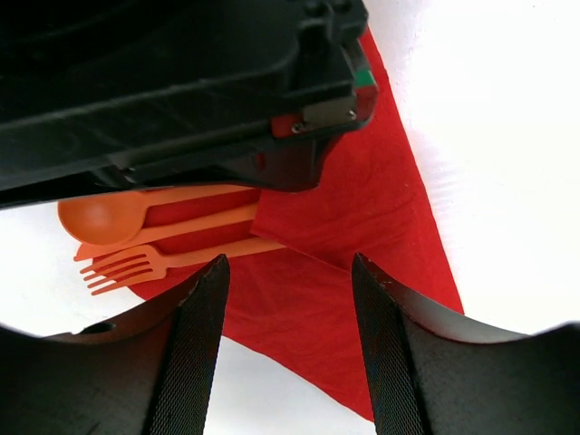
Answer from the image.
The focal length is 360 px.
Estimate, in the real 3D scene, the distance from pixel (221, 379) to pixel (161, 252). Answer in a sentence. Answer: Pixel (221, 379) and pixel (161, 252) sit about 9.7 cm from each other.
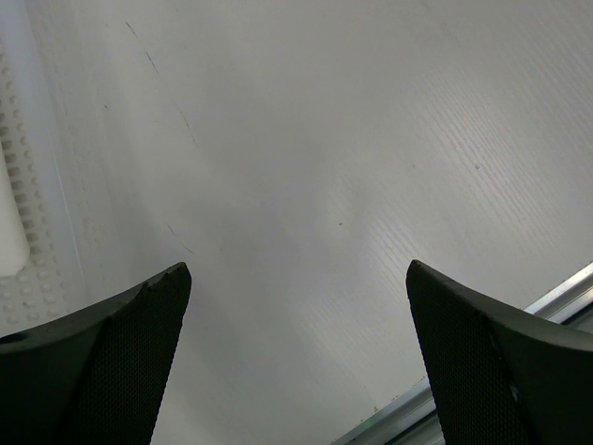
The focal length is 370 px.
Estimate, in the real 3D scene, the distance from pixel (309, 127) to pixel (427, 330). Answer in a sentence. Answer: Pixel (309, 127) and pixel (427, 330) sit about 16.0 cm from each other.
